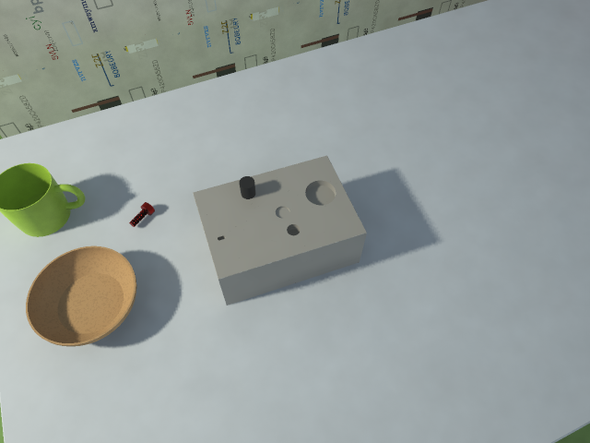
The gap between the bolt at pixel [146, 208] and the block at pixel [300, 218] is 2.8 in.
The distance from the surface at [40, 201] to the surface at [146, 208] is 5.2 in.
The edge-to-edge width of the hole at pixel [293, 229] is 0.6 in.
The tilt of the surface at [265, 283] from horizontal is 90°.
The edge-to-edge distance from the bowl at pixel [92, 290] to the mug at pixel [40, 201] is 2.6 in.
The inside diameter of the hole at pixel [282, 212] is 0.7 in.
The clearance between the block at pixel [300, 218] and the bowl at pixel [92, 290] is 3.8 in.
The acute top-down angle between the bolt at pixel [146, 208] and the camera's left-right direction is 57°.
